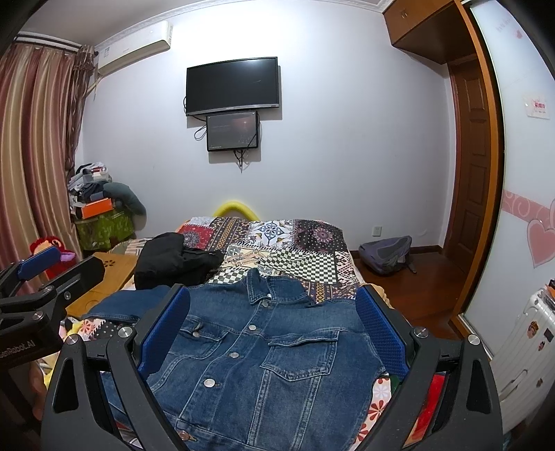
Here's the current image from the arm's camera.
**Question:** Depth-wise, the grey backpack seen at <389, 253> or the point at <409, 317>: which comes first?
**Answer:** The point at <409, 317>

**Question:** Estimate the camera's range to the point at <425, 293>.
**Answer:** 4.0 feet

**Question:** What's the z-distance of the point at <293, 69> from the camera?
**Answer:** 4.3 feet

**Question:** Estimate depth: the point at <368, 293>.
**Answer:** 0.3 feet

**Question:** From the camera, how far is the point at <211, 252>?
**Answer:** 2.4 feet

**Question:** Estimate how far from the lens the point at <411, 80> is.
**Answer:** 4.1 feet

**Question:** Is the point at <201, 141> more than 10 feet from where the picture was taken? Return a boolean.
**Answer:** False

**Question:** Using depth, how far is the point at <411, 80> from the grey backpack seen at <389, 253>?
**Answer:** 5.2 feet

